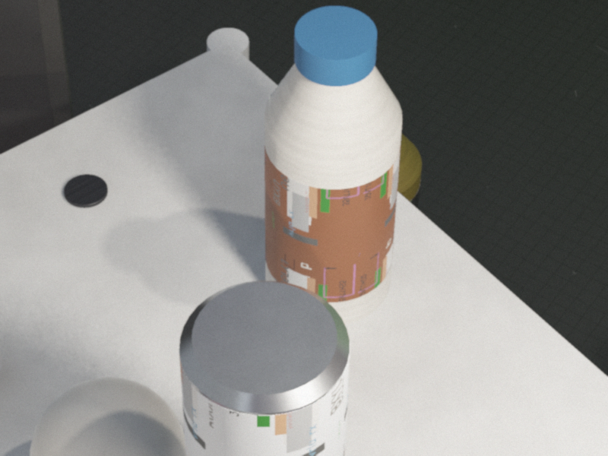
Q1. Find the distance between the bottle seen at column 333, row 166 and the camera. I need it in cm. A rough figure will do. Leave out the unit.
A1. 64

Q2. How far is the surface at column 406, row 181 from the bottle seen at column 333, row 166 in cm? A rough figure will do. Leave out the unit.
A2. 44

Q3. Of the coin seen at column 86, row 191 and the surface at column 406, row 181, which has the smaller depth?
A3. coin seen at column 86, row 191

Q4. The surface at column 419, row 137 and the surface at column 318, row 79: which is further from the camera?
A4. surface at column 419, row 137

